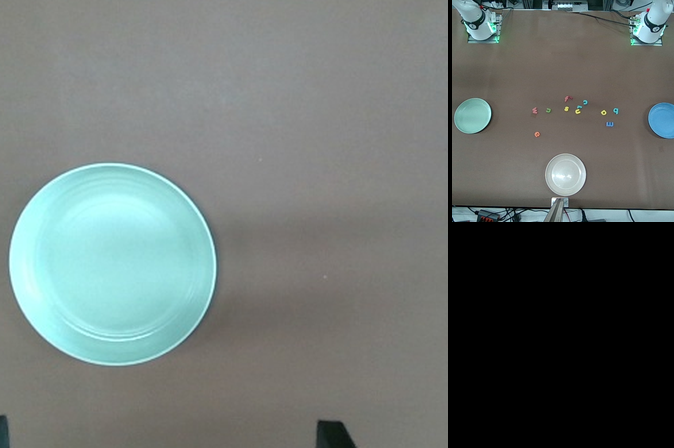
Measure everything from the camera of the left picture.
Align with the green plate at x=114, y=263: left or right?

left

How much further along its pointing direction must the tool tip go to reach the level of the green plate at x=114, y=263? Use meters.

0.36

